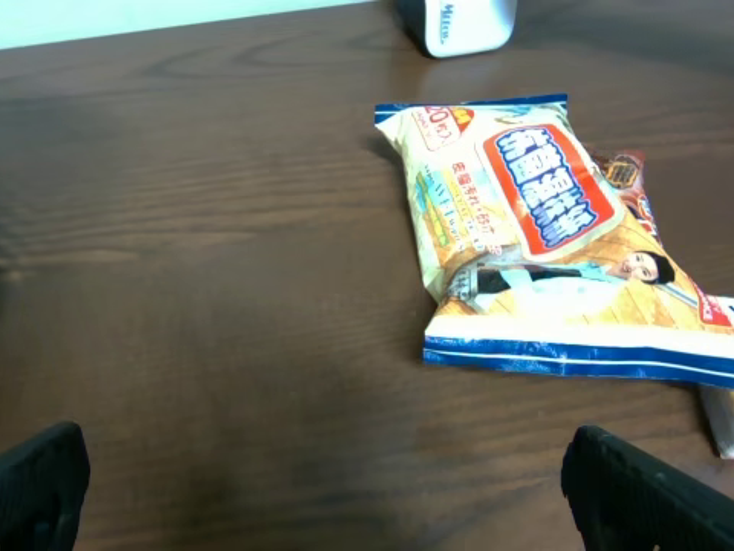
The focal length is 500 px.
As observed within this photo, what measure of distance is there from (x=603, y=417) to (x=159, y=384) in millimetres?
211

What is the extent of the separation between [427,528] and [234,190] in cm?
23.9

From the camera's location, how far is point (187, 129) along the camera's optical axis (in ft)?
1.258

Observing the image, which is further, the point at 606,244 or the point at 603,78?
the point at 603,78

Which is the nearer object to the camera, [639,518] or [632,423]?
[639,518]

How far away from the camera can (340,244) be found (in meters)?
0.306

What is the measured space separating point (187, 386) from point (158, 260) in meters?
0.091

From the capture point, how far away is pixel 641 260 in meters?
0.222

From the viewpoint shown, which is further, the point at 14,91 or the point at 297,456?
the point at 14,91

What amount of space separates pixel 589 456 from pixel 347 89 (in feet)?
1.292

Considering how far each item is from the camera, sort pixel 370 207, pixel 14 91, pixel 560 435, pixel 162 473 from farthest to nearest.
1. pixel 14 91
2. pixel 370 207
3. pixel 560 435
4. pixel 162 473

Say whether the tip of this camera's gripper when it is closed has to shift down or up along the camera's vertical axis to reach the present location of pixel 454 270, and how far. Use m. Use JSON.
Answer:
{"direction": "up", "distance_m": 0.037}

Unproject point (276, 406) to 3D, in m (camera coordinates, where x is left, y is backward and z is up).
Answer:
(0.044, -0.233, -0.062)

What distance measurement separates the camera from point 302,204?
32.9 cm

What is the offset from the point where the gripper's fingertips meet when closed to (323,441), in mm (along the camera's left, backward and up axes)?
(10, -129, -41)

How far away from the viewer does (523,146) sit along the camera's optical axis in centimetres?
28.0

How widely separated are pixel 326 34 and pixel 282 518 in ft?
1.499

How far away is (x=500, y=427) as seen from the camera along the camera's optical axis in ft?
0.763

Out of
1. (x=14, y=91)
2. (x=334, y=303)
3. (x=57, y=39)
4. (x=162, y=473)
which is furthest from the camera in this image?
(x=57, y=39)

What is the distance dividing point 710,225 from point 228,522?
1.074ft

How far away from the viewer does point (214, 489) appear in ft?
0.678

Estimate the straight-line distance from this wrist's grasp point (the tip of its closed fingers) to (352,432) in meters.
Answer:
0.137

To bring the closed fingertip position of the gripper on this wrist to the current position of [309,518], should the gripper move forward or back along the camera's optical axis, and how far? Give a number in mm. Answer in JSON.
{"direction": "forward", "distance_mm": 107}

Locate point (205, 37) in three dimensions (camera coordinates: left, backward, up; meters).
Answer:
(0.166, -0.496, 0.245)

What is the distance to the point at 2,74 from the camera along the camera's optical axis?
1.446 feet

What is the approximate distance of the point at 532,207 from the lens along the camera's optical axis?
264mm

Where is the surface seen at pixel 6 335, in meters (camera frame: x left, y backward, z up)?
(0.196, -0.251, -0.033)
